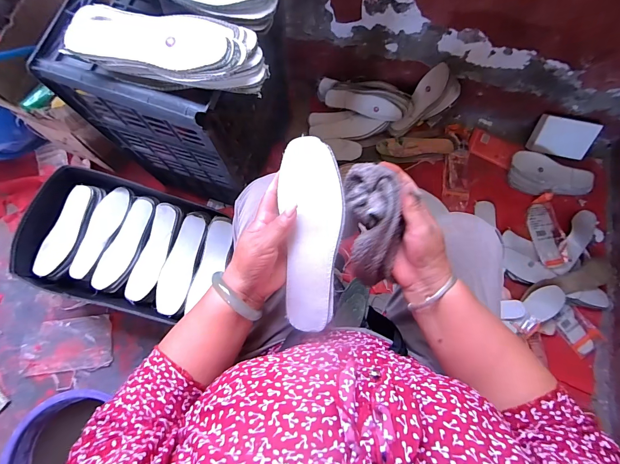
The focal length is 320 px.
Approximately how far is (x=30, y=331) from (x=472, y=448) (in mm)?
1053

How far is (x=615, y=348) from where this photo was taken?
2.678 feet

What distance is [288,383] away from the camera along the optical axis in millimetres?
277

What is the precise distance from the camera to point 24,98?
75.0cm

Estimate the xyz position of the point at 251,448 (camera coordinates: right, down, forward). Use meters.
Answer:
(-0.042, 0.158, 0.231)

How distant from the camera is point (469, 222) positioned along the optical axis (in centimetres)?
44.7

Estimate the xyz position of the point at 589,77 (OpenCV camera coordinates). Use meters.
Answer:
(0.688, -0.381, 0.780)

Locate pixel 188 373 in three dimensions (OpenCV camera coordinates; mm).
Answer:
(-127, 148, 330)

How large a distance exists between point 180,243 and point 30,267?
341mm

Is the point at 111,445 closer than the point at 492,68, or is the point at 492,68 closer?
the point at 111,445

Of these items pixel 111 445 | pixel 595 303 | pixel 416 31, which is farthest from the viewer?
pixel 595 303

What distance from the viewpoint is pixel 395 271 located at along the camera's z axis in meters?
0.370

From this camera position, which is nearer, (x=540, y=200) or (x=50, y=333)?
(x=50, y=333)

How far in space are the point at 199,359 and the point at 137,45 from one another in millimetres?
418

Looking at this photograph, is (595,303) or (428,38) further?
(595,303)

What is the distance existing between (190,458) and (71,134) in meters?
0.781

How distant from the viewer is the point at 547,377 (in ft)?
1.038

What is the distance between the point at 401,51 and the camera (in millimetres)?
818

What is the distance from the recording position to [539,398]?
307 millimetres

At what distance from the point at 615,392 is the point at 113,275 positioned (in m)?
1.248

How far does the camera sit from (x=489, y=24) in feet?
2.303

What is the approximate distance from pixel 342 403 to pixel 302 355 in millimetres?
82

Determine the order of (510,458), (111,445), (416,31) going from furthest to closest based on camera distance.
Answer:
(416,31)
(111,445)
(510,458)
